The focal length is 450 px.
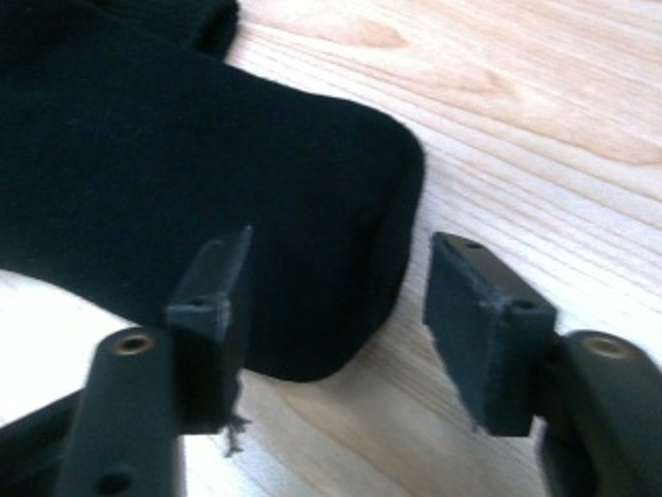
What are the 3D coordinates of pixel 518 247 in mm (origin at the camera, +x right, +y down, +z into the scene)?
(51, 0, 127)

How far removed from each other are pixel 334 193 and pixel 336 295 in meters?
0.025

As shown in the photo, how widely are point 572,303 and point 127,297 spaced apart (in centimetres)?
11.3

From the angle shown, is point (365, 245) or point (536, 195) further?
point (536, 195)

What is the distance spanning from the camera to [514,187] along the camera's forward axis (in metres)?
0.133

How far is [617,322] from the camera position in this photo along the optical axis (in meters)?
0.120

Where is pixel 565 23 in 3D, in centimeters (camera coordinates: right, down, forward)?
(7.5, -7.2, 15.0)

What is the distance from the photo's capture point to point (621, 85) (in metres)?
0.142

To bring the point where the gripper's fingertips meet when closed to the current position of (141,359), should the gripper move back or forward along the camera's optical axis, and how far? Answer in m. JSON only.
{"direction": "back", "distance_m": 0.052}

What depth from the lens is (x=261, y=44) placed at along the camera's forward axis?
0.503 feet

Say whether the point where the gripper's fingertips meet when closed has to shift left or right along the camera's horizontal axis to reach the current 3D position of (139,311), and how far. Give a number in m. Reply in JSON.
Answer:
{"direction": "left", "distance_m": 0.046}

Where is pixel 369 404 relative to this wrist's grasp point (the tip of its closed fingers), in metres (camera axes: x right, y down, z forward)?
(0.010, 0.033, 0.002)

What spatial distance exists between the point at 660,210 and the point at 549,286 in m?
0.038

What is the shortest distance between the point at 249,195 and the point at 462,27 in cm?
9.5

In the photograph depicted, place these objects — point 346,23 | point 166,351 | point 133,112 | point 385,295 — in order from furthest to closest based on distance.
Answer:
point 346,23 → point 133,112 → point 385,295 → point 166,351

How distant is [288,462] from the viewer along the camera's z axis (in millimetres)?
111

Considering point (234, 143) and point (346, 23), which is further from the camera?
point (346, 23)

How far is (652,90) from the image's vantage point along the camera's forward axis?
0.141 meters

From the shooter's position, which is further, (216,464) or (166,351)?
(216,464)

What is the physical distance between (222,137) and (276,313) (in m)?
0.052

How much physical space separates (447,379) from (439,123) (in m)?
0.076

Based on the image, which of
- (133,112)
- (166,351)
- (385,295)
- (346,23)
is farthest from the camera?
(346,23)

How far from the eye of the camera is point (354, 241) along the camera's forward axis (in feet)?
0.337

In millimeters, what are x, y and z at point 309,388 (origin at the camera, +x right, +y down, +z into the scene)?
(-6, 35, 112)

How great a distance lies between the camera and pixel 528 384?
0.074 meters

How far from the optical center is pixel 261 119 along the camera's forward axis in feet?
0.398

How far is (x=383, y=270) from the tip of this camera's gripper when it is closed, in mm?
17
